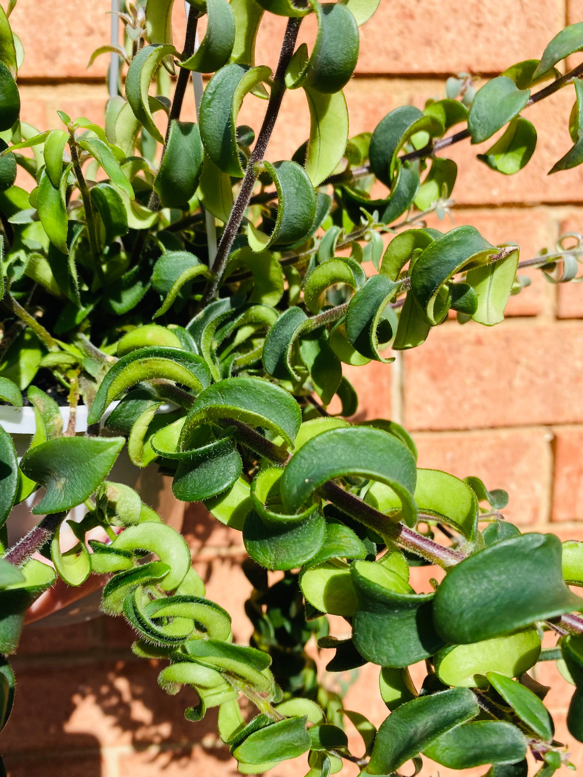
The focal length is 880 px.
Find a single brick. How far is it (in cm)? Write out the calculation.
Pixel: (497, 465)
Endpoints: (416, 434), (549, 486)
Apparent span = √((549 - 416)² + (486 - 434)²) = 143 px
Real span ≈ 11.8 cm
Distance from the camera = focal length · real span / apparent span = 880 · 11.8 / 143 = 72.6 cm
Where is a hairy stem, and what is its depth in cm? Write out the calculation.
Pixel: (251, 163)
Endpoints: (202, 308), (300, 19)
Apparent span = √((300 - 202)² + (308 - 19)²) = 305 px
Real span ≈ 12.2 cm
Distance from the camera = focal length · real span / apparent span = 880 · 12.2 / 305 = 35.2 cm
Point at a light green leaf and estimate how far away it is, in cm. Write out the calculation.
Pixel: (149, 371)
Endpoints: (98, 391), (204, 360)
Apparent span = √((204 - 98)² + (391 - 360)²) = 110 px
Real span ≈ 4.0 cm
Distance from the camera = focal length · real span / apparent span = 880 · 4.0 / 110 = 32.0 cm
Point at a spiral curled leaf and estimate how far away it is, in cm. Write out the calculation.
Pixel: (353, 462)
Endpoints: (286, 467), (414, 465)
Apparent span = √((414 - 286)² + (467 - 465)²) = 128 px
Real span ≈ 4.0 cm
Distance from the camera = focal length · real span / apparent span = 880 · 4.0 / 128 = 27.5 cm
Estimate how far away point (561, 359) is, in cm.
71.3
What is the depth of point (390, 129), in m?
0.43
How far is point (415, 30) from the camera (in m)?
0.64
